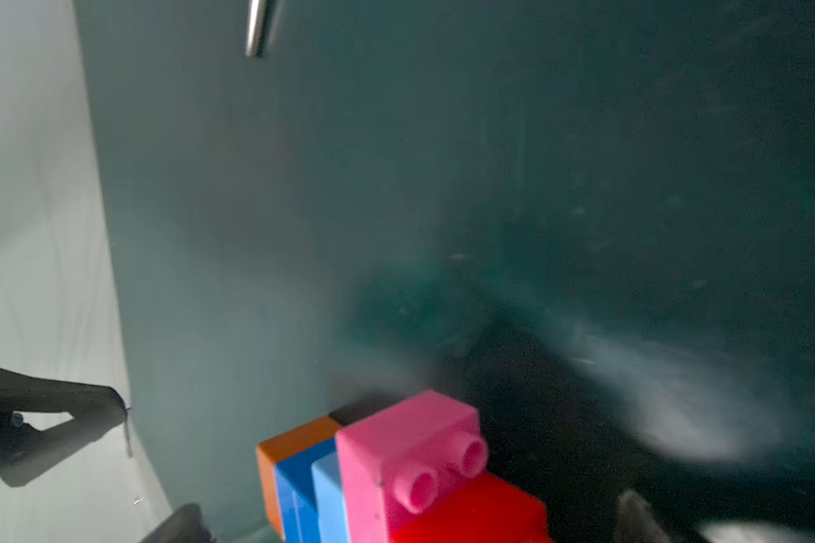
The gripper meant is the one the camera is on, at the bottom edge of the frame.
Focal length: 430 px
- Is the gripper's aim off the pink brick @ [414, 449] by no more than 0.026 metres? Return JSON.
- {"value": true}
